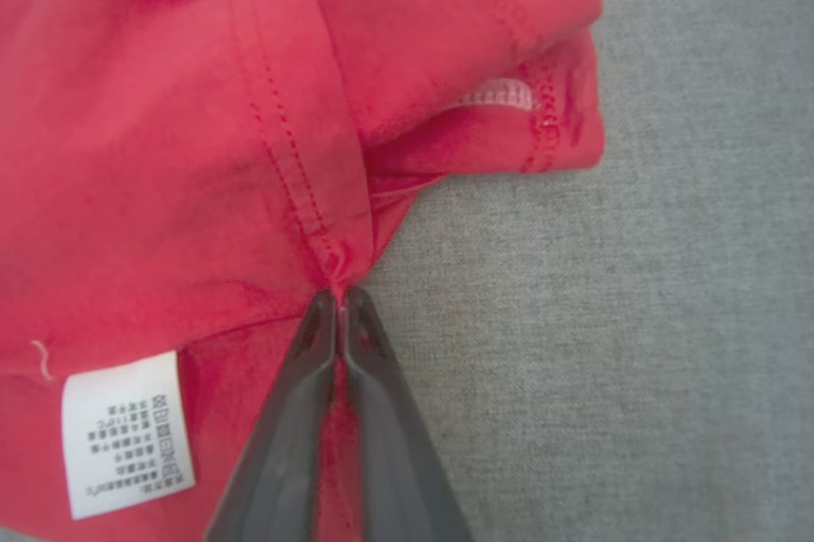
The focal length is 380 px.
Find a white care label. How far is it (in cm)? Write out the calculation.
Location: (126, 432)
Endpoints: (113, 368), (134, 505)
Size in the image = √((134 - 113)² + (505 - 368)²) = 139 px
Physical size ≈ 3.4 cm
Distance from the camera = focal length × physical size / size in the image = 380 × 3.4 / 139 = 9.3 cm
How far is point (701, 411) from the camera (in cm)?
9.3
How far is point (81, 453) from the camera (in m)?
0.09
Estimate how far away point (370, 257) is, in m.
0.10
